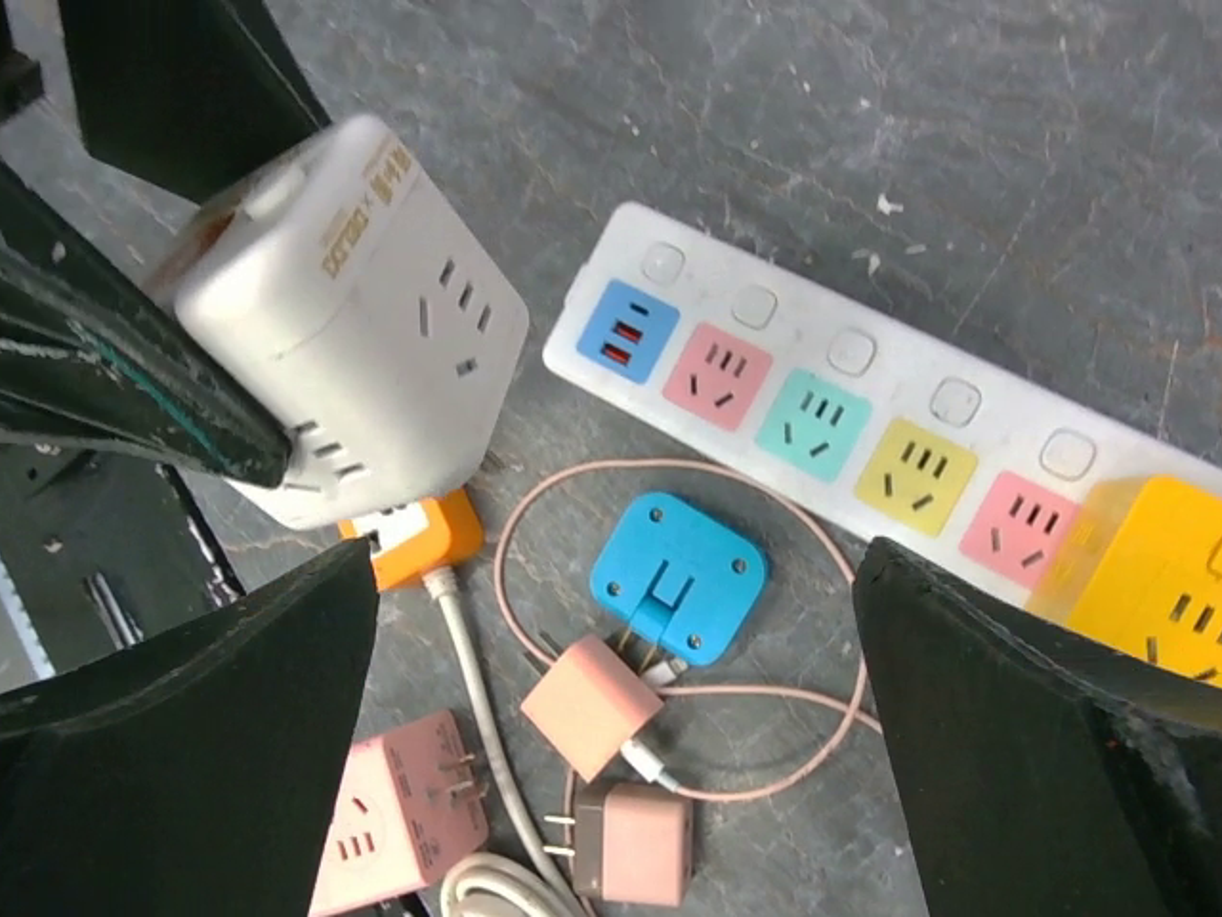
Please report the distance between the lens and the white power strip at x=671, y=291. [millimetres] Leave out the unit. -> 334
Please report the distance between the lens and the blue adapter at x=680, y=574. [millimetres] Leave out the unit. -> 338
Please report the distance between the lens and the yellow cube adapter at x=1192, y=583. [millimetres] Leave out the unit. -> 225
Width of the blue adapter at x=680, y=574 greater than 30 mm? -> yep
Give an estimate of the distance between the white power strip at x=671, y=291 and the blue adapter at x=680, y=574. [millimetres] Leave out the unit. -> 115
